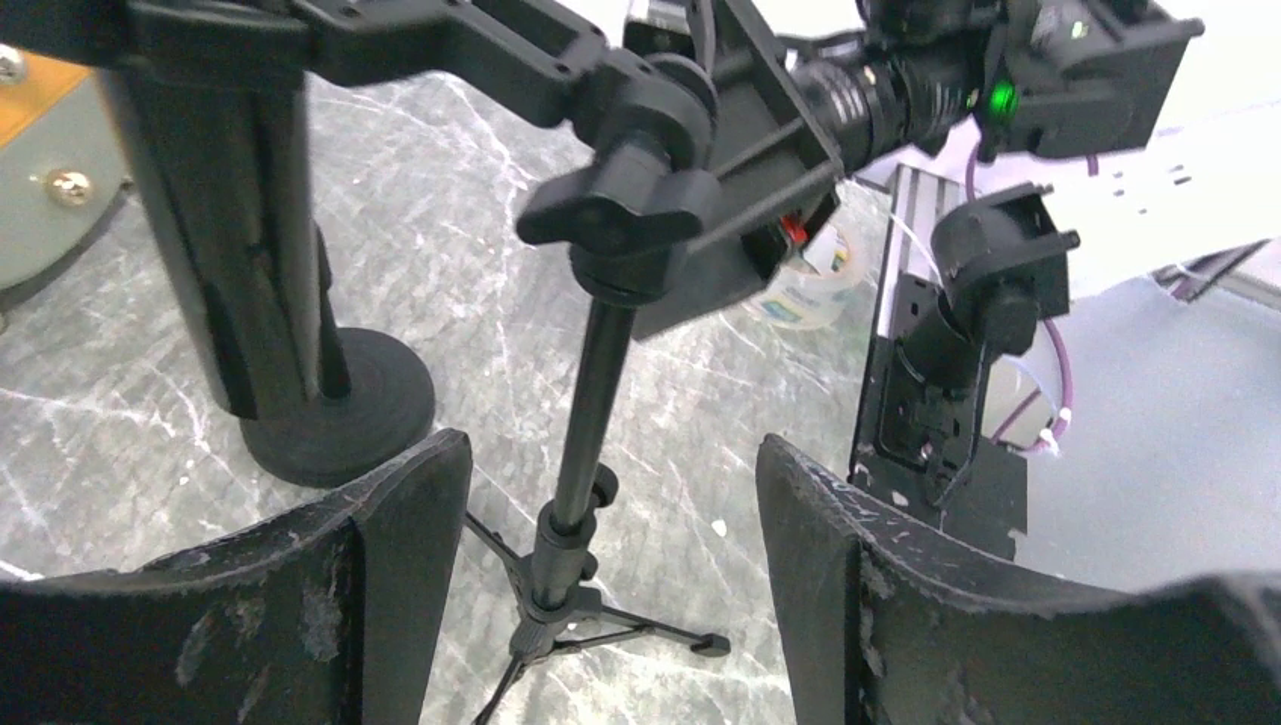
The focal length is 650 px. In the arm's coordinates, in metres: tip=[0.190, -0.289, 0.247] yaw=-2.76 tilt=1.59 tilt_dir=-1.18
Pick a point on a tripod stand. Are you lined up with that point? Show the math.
Tripod stand: at (558, 603)
Going straight down, the gripper lands at: (544, 698)
Error right in the picture ≈ -0.002 m
Error up in the picture ≈ 0.013 m
Picture right, in the arm's axes = (cos(yaw), sin(yaw)) = (cos(-2.76), sin(-2.76)) = (-0.928, -0.372)
Picture up, in the arm's axes = (-sin(yaw), cos(yaw)) = (0.372, -0.928)
Move = error right × picture right + error up × picture up = -0.002 × (-0.928, -0.372) + 0.013 × (0.372, -0.928) = (0.007, -0.011) m
New position = tip + move = (0.190, -0.289) + (0.007, -0.011) = (0.197, -0.300) m
Length of the move = √(0.007² + (-0.011)²) = 0.013 m
Lined up (within 0.02 m)? 0.013 < 0.02, so yes
